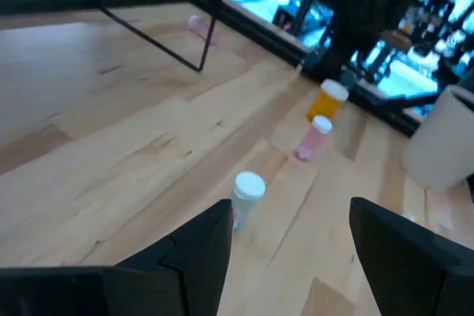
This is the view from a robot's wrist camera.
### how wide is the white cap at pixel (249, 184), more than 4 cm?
no

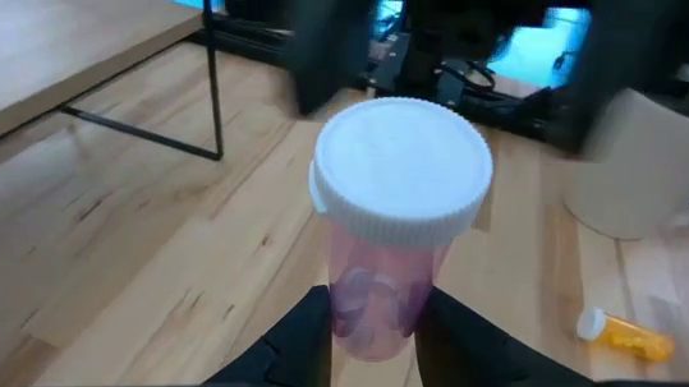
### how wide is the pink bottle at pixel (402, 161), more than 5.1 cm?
no

